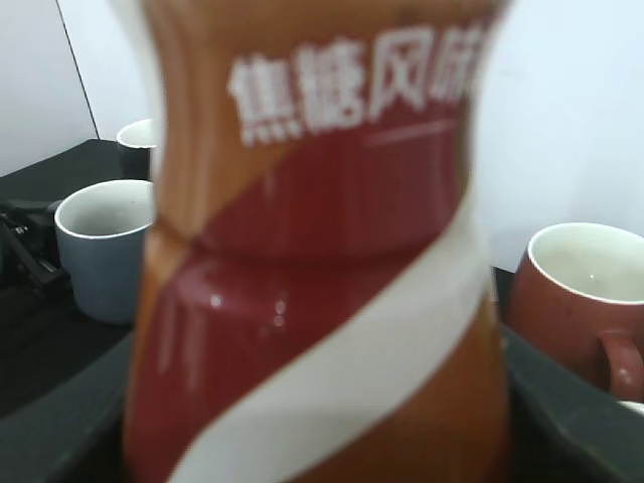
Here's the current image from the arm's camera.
<question>Verify: the point at (x=572, y=324) has smaller depth from the camera than the point at (x=513, y=156). Format: JSON</question>
<answer>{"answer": true}</answer>
<question>Please tell me the depth of the point at (x=560, y=296) as seen from the camera. [cm] Format: JSON</question>
<answer>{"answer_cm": 26.3}</answer>
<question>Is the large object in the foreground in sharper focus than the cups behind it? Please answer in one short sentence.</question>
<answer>No, the foreground object is blurred, whereas the cups behind it appear sharper.</answer>
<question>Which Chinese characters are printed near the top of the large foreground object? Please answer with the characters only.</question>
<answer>焦糖风味</answer>
<question>Which of the red-brown mug at (x=589, y=302) and the point at (x=552, y=172) is at the greater distance from the camera? Format: JSON</question>
<answer>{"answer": "point at (x=552, y=172)"}</answer>
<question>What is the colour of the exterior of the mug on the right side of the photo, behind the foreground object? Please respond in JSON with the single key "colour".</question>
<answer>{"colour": "reddish-brown"}</answer>
<question>How much farther into the scene does the point at (x=61, y=110) lie than the point at (x=536, y=187)? [cm] Format: JSON</question>
<answer>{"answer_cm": 26.4}</answer>
